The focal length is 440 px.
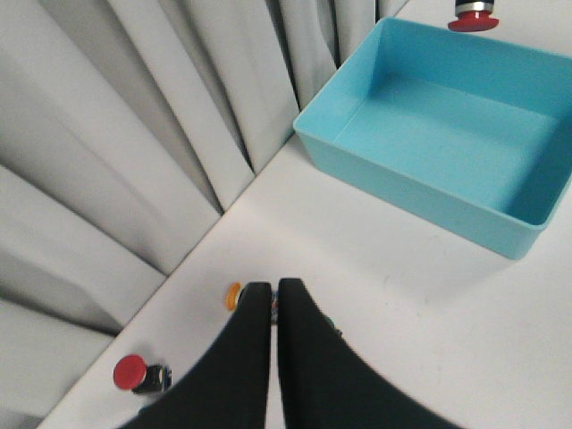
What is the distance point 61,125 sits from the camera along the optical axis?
38.4 cm

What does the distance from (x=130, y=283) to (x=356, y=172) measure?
0.327 metres

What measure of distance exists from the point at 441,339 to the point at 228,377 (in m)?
0.477

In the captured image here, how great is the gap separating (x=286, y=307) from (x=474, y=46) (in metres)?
0.597

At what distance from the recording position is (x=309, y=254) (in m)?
0.594

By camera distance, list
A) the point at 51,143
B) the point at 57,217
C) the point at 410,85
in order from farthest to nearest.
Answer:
1. the point at 410,85
2. the point at 57,217
3. the point at 51,143

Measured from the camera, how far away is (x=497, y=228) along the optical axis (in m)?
0.470

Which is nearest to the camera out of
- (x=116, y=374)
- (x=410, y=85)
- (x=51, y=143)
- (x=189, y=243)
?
(x=51, y=143)

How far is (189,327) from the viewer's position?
1.914ft

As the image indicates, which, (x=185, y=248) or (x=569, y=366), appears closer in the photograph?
(x=569, y=366)

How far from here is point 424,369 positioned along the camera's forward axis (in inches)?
18.91

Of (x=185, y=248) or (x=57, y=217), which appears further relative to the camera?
(x=185, y=248)

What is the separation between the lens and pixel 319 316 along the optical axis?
0.304 ft

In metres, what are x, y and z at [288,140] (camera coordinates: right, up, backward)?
(0.003, 0.087, -0.707)

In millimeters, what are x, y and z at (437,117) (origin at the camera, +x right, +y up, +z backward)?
(223, 114, -650)

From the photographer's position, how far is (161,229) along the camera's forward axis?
560 mm

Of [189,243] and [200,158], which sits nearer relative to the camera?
[200,158]

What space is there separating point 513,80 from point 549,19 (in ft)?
0.609

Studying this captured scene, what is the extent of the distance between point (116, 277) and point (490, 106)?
559 millimetres

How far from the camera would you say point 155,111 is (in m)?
0.480

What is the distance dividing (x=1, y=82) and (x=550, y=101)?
24.24 inches

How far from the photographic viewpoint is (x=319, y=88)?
703 millimetres

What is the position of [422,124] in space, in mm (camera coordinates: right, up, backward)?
(201, 104, -650)
